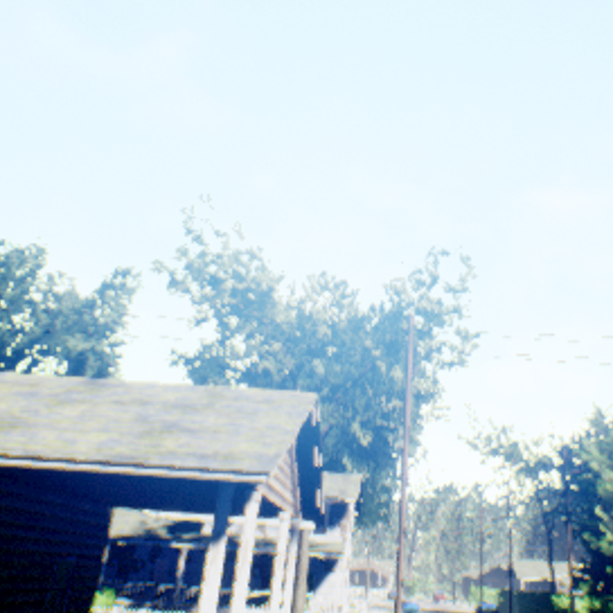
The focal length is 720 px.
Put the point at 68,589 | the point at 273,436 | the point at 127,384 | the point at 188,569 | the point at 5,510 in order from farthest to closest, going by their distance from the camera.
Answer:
1. the point at 188,569
2. the point at 68,589
3. the point at 127,384
4. the point at 5,510
5. the point at 273,436

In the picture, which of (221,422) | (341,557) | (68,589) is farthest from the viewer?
(341,557)

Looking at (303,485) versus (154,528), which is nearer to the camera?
(303,485)

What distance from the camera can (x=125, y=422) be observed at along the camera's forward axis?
522 inches

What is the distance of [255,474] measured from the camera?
423 inches

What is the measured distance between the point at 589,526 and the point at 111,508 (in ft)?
183

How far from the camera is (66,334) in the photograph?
3345 inches

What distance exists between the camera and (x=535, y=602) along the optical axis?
7513 centimetres

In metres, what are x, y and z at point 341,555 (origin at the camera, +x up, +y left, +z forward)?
(-15.32, -2.65, 50.07)

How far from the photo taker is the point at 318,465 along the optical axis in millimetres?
18929

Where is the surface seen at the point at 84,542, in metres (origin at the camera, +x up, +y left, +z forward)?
(-5.44, 5.20, 19.67)

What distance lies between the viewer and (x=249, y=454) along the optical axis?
11.5m

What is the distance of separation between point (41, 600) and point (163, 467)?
8.65 metres

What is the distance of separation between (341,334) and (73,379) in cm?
2634

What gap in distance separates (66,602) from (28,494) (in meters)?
4.00

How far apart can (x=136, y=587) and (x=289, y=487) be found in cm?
4188

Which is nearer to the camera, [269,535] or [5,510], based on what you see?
[5,510]

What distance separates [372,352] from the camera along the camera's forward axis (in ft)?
135

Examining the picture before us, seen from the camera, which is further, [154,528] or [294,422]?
[154,528]

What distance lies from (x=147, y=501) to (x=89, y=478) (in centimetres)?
465

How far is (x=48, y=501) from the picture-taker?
17.3 meters

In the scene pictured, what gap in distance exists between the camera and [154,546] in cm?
5644

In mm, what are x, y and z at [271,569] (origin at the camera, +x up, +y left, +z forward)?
(-17519, 1927, 55136)
